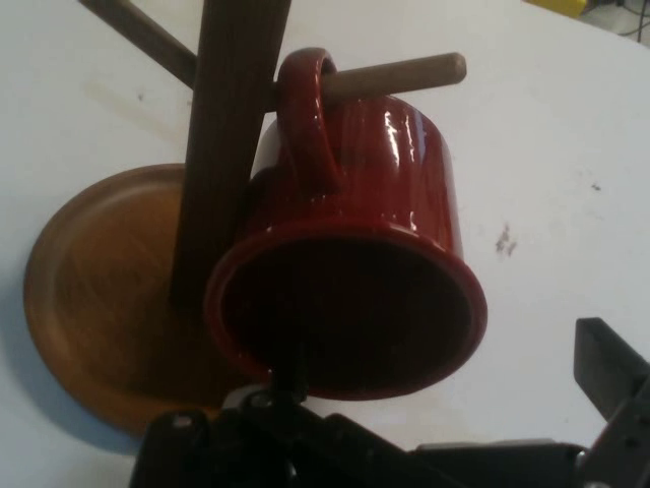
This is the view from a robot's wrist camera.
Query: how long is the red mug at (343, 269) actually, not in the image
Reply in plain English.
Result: Based on the photo, the length of the red mug at (343, 269) is estimated at 0.122 m.
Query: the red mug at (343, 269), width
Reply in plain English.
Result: For the red mug at (343, 269), the width is 0.084 m.
